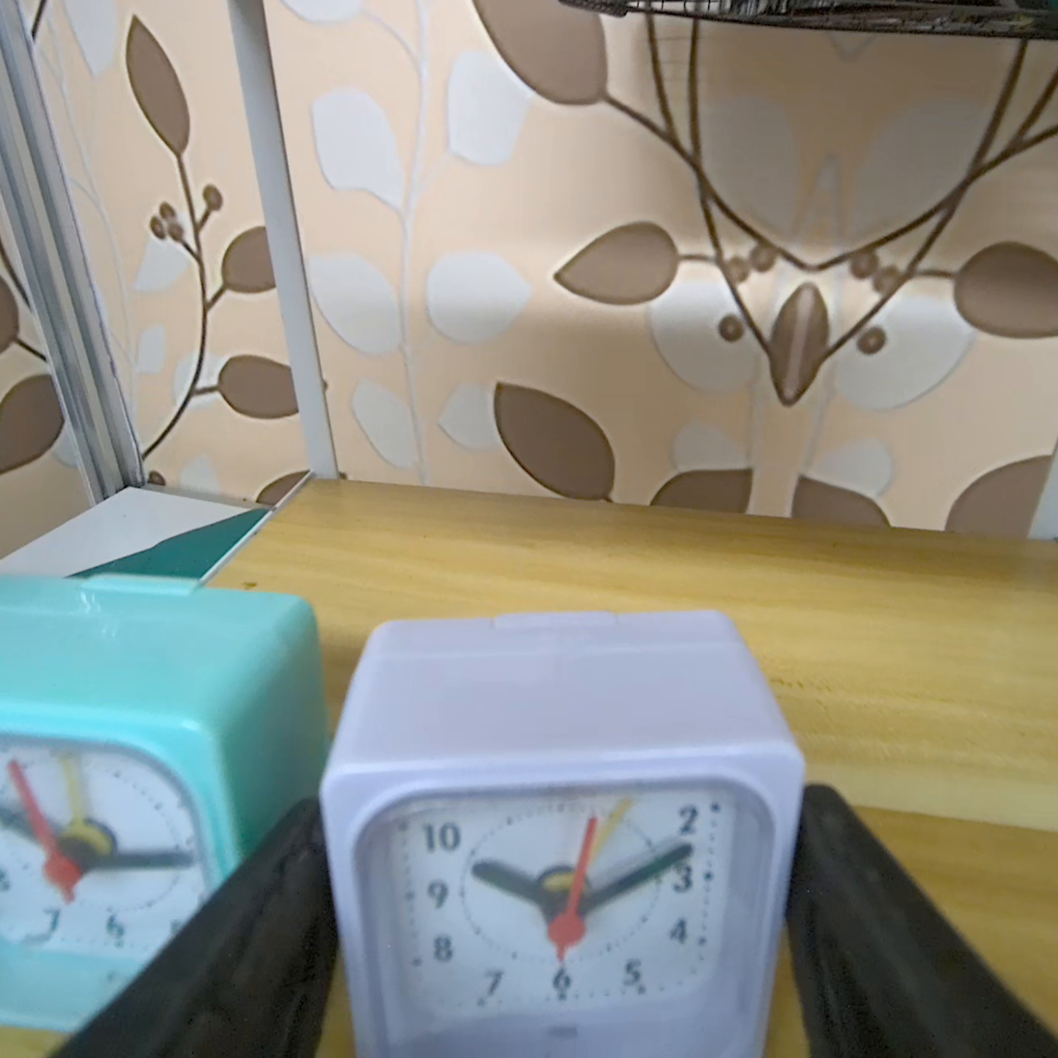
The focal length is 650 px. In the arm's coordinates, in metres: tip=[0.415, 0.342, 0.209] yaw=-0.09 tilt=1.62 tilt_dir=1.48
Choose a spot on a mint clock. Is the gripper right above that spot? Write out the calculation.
Mint clock: pixel (70, 741)
Going straight down, the gripper lands at: (559, 988)
Gap right in the picture ≈ -0.063 m
Gap up in the picture ≈ -0.003 m
Picture right, in the arm's axes = (cos(yaw), sin(yaw)) = (cos(-0.09), sin(-0.09)) = (0.996, -0.090)
Picture up, in the arm's axes = (-sin(yaw), cos(yaw)) = (0.090, 0.996)
Move = gap right × picture right + gap up × picture up = -0.063 × (0.996, -0.090) + (-0.003) × (0.090, 0.996) = (-0.063, 0.003) m
Goal = tip + move = (0.415, 0.342) + (-0.063, 0.003) = (0.352, 0.345) m
Length of the move = √((-0.063)² + 0.003²) = 0.063 m
Lined up (within 0.02 m)? 0.063 ≥ 0.02, so no
